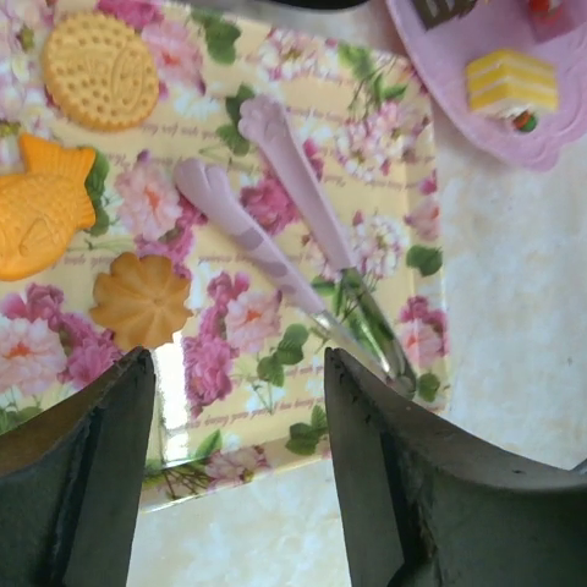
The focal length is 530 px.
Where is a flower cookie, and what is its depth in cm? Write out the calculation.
Location: (141, 300)
Opposite edges: (110, 267), (172, 333)
Apparent size = √((172 - 110)² + (333 - 267)²) = 91 px
Actual size ≈ 3.8 cm
Distance from the camera = focal length · actual size / apparent size = 530 · 3.8 / 91 = 22.1 cm
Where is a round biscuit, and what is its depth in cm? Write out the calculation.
Location: (102, 51)
Opposite edges: (43, 71), (157, 71)
Apparent size = 157 - 43 = 114 px
Actual size ≈ 4.7 cm
Distance from the camera = focal length · actual size / apparent size = 530 · 4.7 / 114 = 21.9 cm
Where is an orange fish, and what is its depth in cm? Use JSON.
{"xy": [28, 220], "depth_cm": 18.9}
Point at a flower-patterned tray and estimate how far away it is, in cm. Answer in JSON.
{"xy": [324, 67], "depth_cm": 28.8}
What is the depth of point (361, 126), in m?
0.304
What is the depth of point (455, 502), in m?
0.060
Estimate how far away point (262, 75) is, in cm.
26.9
